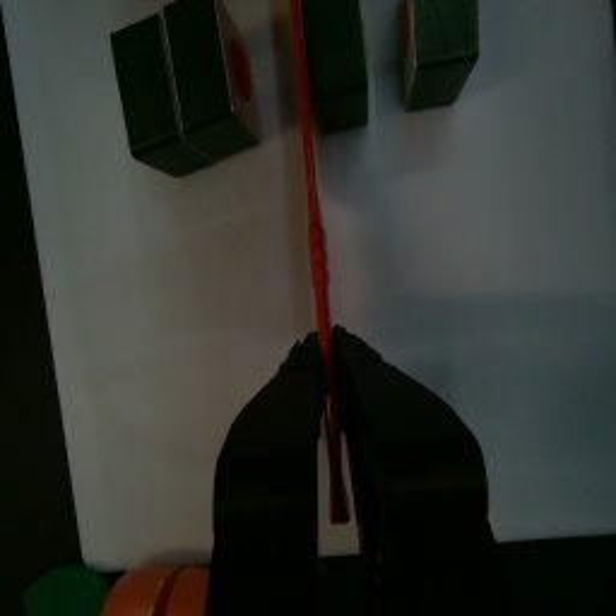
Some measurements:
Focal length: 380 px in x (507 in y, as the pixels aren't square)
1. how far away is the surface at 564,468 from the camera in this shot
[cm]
16.5 centimetres
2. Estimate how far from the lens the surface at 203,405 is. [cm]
19.2 centimetres
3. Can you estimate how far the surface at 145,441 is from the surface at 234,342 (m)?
0.065 metres
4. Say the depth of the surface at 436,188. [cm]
16.7 centimetres
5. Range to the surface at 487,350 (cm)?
16.7 centimetres
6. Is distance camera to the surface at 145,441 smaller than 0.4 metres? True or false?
True
